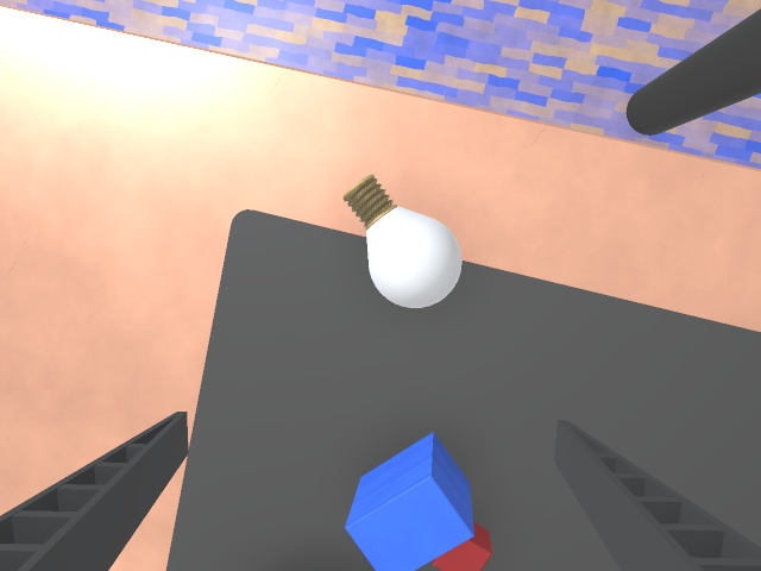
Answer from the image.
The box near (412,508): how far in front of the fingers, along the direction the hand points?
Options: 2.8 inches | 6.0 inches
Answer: 6.0 inches
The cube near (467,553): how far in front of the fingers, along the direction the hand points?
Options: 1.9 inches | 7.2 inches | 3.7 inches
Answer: 7.2 inches
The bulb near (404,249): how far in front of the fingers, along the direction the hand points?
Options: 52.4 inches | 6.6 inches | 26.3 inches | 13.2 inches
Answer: 6.6 inches
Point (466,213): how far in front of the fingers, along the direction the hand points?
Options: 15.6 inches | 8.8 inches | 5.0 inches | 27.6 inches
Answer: 8.8 inches
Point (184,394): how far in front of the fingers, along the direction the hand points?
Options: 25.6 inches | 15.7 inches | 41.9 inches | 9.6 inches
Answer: 9.6 inches
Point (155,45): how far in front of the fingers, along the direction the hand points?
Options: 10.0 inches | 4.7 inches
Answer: 10.0 inches
